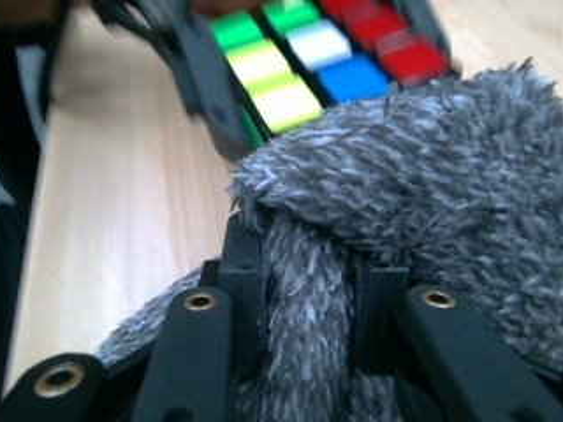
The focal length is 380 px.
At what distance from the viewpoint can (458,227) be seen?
0.252ft

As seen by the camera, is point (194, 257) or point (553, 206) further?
point (194, 257)

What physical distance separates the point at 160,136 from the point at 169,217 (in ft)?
0.24

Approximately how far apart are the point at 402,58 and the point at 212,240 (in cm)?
14.4

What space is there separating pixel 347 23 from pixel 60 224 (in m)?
0.20

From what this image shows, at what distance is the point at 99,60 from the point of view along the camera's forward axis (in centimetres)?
32.4

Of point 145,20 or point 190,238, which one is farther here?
point 190,238

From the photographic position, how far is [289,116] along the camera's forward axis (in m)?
0.10

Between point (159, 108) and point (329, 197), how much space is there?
247 mm

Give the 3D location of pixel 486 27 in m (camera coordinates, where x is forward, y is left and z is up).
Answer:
(0.342, -0.179, 0.161)

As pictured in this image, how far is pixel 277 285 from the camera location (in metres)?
0.08

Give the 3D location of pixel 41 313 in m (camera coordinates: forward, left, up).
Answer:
(0.191, 0.124, -0.053)

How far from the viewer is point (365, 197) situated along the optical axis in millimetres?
73

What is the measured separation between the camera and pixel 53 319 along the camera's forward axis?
0.621ft

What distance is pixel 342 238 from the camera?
3.00 inches

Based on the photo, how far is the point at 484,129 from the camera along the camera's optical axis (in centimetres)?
7.7

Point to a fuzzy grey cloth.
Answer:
(426, 185)

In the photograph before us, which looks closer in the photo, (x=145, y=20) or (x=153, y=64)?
(x=145, y=20)
